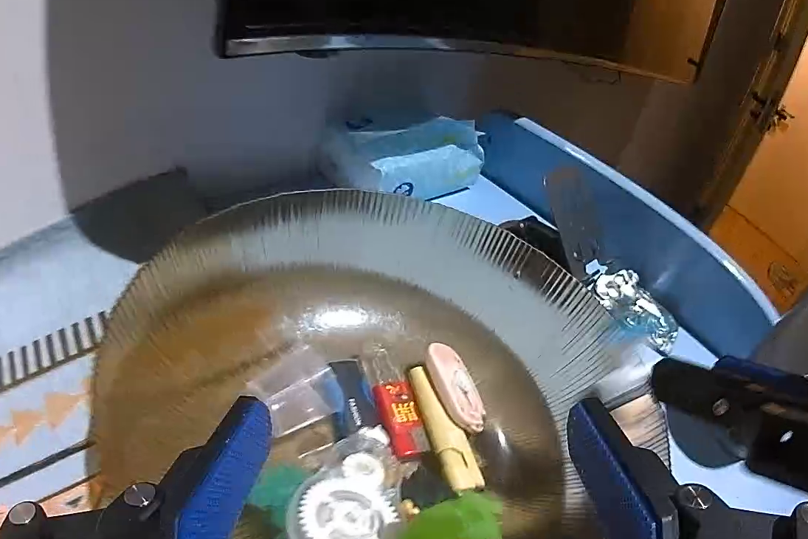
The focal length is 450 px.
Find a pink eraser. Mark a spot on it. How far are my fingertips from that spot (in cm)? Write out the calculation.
Where the fingertips would meet: at (413, 399), depth ≈ 13.1 cm
Pink eraser: at (450, 376), depth ≈ 24.7 cm
Ahead = object depth - fingertip depth = 24.7 - 13.1 = 11.6 cm
Right of the fingertips ≈ 2.0 cm
Down from the fingertips ≈ 1.8 cm
Distance = sqrt(ahead^2 + right^2 + down^2) = sqrt(11.6^2 + 2.0^2 + 1.8^2) = 11.9 cm
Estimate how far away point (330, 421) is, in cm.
22.6
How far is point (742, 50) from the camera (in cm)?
113.8
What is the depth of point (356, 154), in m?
0.372
